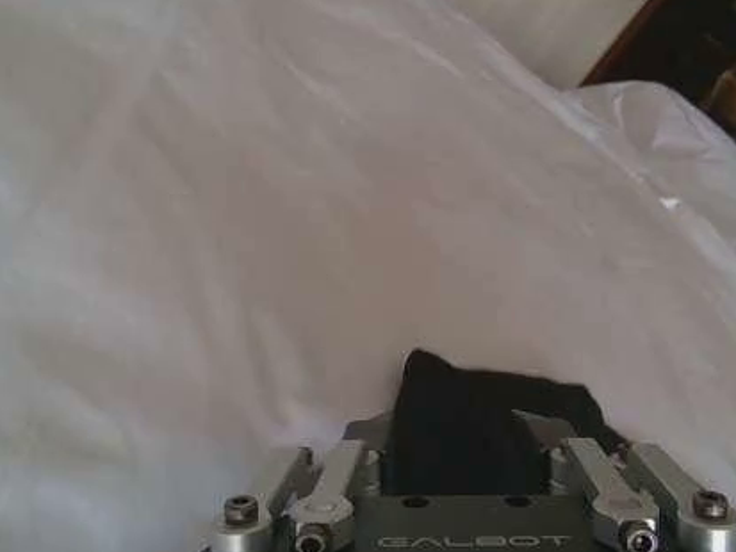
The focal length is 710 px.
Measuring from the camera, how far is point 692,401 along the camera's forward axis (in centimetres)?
42.2

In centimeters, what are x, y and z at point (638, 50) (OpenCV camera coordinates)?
(125.4, -104.2, 316.6)

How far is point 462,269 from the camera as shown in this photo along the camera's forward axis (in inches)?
14.49

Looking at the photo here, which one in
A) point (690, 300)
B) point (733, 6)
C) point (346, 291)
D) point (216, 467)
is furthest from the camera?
point (733, 6)

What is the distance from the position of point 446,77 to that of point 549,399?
453mm

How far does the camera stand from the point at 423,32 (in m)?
0.776

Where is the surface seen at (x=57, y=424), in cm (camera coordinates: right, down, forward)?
(-7.0, 3.4, 16.3)

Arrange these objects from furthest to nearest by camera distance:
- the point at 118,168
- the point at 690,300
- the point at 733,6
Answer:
the point at 733,6, the point at 690,300, the point at 118,168

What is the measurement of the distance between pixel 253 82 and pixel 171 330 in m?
0.217

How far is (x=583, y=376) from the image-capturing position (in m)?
0.357

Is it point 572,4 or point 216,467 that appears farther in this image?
point 572,4

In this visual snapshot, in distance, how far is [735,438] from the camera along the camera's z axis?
419mm

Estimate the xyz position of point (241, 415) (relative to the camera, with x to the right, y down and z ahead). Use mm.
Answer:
(-35, 40, 202)

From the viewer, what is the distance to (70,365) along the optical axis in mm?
176

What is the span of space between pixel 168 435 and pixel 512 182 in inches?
16.23

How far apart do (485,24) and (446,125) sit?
2.830 metres

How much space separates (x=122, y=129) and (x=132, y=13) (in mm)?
120

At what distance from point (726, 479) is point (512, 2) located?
3.104 meters

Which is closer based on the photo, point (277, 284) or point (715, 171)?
point (277, 284)

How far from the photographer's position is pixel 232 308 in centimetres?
23.1

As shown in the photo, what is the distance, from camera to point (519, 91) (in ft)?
3.048

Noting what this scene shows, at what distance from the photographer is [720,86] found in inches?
84.30

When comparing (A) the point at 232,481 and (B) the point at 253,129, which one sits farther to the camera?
(B) the point at 253,129
